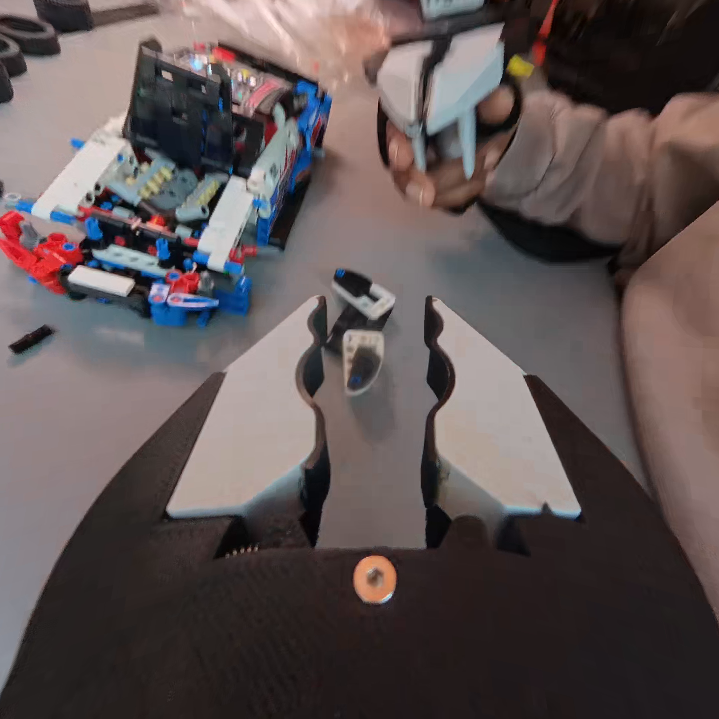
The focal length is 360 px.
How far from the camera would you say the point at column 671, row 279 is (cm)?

28.3 cm

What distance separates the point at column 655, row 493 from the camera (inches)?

8.8 in

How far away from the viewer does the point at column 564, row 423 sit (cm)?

7.9 cm

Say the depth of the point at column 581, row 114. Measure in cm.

27.3 cm

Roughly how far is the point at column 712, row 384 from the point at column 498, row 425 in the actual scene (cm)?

25.2 cm

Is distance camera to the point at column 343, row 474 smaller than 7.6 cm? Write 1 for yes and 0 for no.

0

